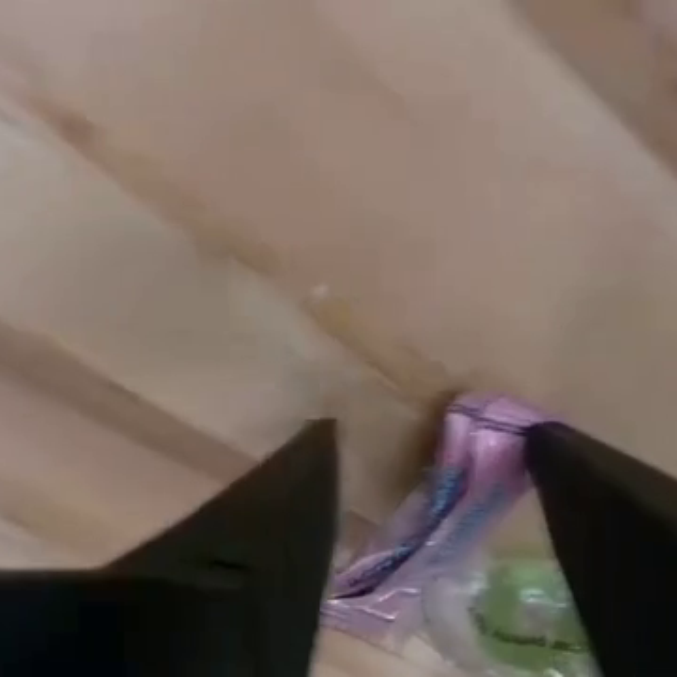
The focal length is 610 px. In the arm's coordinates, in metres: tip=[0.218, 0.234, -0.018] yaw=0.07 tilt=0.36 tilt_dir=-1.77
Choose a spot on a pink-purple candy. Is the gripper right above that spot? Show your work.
Pink-purple candy: pixel (457, 491)
Where the gripper would land: (449, 444)
Offset right in the image ~ 0.002 m
Offset up in the image ~ -0.001 m
Image right, in the arm's axes = (cos(yaw), sin(yaw)) = (cos(0.07), sin(0.07)) = (0.998, 0.070)
Image up, in the arm's axes = (-sin(yaw), cos(yaw)) = (-0.070, 0.998)
Move = offset right * image right + offset up * image up = 0.002 * (0.998, 0.070) + (-0.001) * (-0.070, 0.998) = (0.002, -0.001) m
New position = tip + move = (0.218, 0.234) + (0.002, -0.001) = (0.220, 0.233) m
Distance to move = sqrt(0.002**2 + (-0.001)**2) = 0.002 m
Lined up (within 0.02 m)? 0.002 < 0.02, so yes
